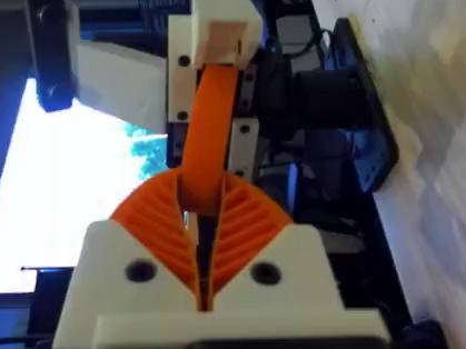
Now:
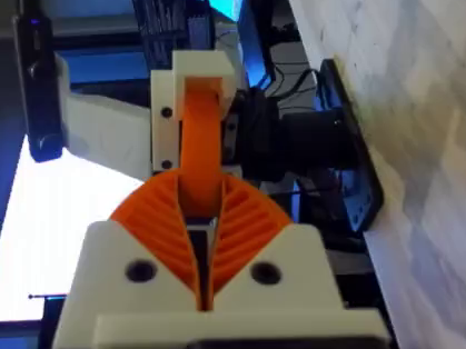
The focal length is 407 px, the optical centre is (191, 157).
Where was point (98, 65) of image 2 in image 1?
hidden
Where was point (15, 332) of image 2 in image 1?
[6, 304]
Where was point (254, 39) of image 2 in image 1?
[260, 8]
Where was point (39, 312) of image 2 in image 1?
[31, 285]
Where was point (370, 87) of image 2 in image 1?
[389, 43]
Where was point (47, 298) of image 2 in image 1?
[39, 270]
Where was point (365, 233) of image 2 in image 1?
[375, 194]
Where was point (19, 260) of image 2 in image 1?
[11, 233]
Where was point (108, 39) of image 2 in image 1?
[106, 12]
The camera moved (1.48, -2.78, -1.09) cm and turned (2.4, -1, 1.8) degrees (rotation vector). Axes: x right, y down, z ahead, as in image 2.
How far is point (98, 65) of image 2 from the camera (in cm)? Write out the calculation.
Match in image 1: hidden, so can't triangulate
Depth ~ 288.1 cm
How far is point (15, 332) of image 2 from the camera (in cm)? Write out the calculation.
Match in image 1: (6, 304)
Lens distortion: small
Without the rotation = (6, 304) rotated by (-2.4, 1, -1.8) degrees = (17, 328)
Disparity in y = 328 - 332 = -4 px, too small to triangulate
Depth ~ 211.6 cm
